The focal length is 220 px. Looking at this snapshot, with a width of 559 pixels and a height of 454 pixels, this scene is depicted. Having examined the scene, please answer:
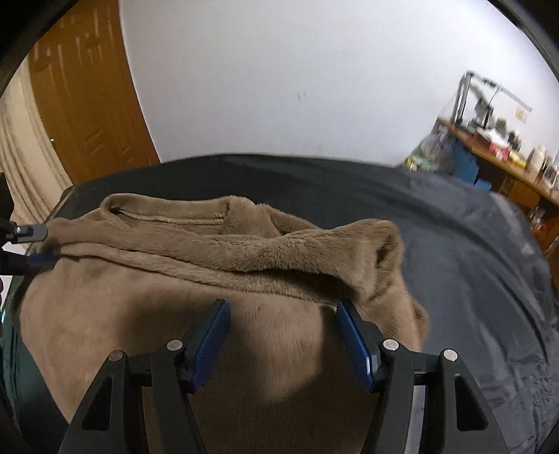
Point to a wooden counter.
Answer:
[515,169]

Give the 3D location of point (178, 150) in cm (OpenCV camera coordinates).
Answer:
(-79.9, -69.9, 140.3)

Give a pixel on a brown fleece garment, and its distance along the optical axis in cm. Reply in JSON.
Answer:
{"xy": [210, 251], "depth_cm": 17.1}

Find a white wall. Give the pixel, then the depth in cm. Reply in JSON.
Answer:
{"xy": [280, 70], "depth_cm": 96.3}

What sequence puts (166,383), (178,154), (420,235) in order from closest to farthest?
(166,383) < (420,235) < (178,154)

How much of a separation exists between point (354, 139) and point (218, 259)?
141.2 cm

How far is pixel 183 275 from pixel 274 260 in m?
0.081

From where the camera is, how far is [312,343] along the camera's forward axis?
0.407 ft

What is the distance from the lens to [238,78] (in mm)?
1010

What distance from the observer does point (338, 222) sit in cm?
24.5

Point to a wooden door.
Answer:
[87, 98]

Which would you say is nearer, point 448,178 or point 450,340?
point 450,340

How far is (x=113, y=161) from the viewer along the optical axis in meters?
1.021

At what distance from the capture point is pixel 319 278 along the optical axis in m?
0.147

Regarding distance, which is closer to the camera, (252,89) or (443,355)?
(443,355)

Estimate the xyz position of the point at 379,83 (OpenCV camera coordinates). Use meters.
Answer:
(0.573, -0.949, 0.941)

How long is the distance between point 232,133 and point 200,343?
1.482 metres

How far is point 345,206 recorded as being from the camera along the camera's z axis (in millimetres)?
260

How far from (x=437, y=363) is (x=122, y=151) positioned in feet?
5.580

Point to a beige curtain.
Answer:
(24, 157)

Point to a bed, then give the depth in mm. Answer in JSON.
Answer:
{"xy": [454, 251], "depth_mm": 203}

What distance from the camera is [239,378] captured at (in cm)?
11.4

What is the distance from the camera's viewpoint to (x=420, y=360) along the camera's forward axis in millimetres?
68
